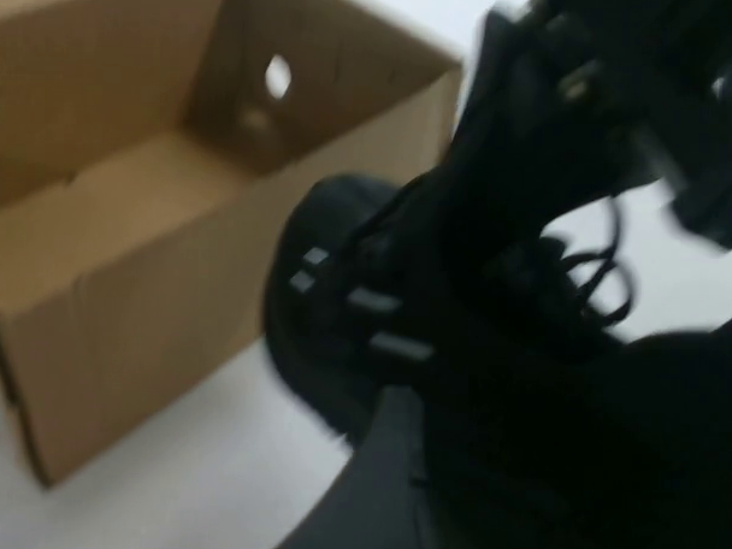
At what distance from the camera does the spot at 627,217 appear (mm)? The camera is 582 millimeters from the spot at 627,217.
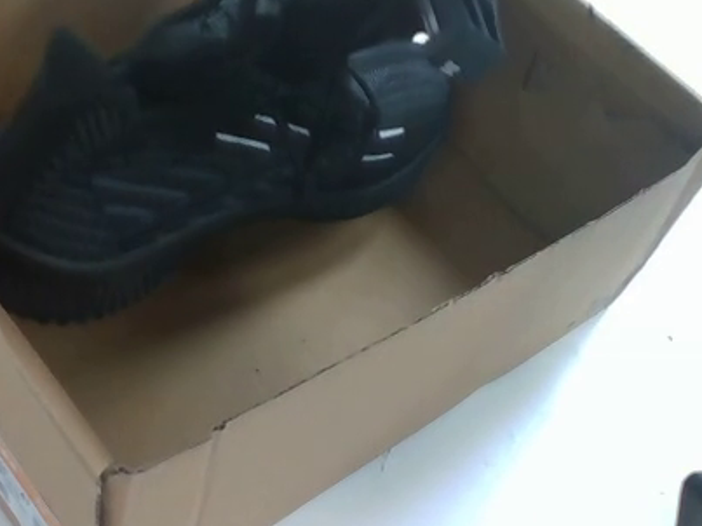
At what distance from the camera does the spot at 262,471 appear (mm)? The camera is 366 millimeters from the spot at 262,471.
